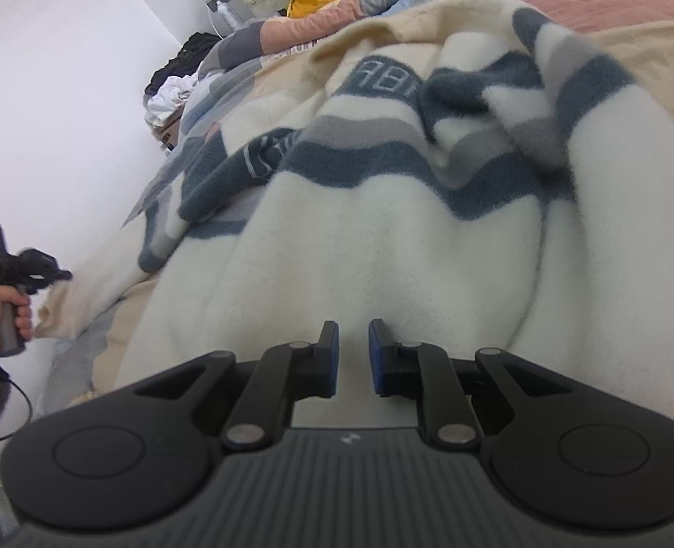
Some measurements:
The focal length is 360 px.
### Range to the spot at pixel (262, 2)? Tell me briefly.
That's 104.1 cm.

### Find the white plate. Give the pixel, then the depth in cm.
I can't answer that: there isn't a white plate in the photo.

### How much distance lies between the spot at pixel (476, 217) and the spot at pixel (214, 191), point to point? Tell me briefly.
~30.3 cm

